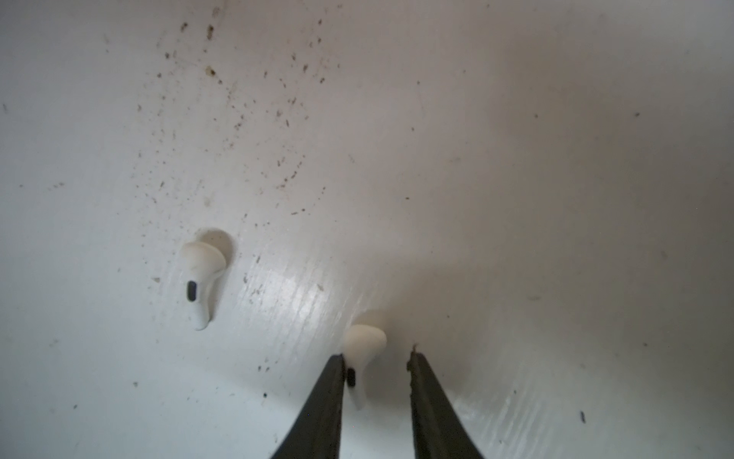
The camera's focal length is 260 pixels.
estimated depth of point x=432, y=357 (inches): 4.1
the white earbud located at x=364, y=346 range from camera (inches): 3.9
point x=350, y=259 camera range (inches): 4.0
